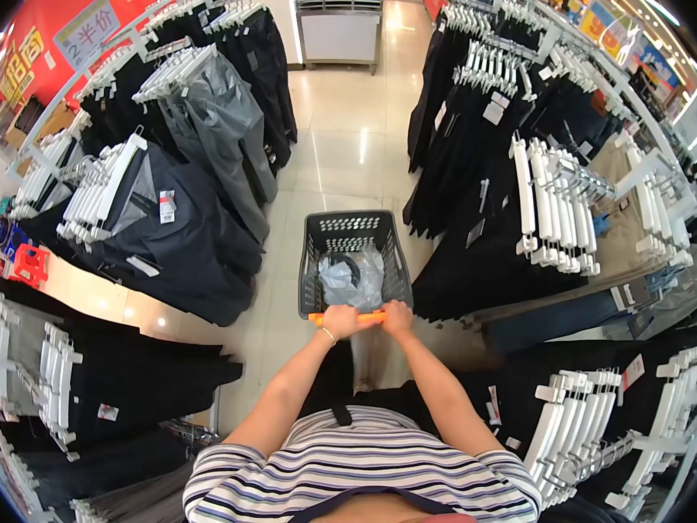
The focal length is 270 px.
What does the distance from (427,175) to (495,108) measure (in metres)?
0.56

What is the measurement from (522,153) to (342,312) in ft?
1.79

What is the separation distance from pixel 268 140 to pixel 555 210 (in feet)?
5.52

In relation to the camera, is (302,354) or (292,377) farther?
(302,354)

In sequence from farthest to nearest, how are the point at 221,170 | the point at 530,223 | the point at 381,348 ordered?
the point at 381,348
the point at 221,170
the point at 530,223

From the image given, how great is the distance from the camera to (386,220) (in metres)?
1.16

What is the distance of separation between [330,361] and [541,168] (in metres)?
0.91

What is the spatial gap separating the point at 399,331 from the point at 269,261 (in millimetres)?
1216

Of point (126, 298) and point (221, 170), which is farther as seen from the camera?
point (126, 298)

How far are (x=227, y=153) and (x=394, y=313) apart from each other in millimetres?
921

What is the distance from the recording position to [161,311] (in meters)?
1.59

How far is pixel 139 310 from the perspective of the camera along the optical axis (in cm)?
153.0

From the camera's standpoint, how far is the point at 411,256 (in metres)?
1.60

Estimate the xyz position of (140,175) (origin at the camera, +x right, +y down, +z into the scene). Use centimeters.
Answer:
(-53.9, -22.3, 51.4)

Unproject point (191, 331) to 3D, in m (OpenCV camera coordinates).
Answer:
(-1.003, 0.449, 1.466)

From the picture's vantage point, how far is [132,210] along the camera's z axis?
525 millimetres

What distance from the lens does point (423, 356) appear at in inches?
19.44

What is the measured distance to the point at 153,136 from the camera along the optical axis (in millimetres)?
721

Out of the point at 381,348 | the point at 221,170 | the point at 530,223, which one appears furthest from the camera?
the point at 381,348

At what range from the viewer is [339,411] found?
50.2 cm

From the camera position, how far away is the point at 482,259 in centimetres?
89.5

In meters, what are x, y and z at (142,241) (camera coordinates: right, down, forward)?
(-0.536, -0.051, 0.545)
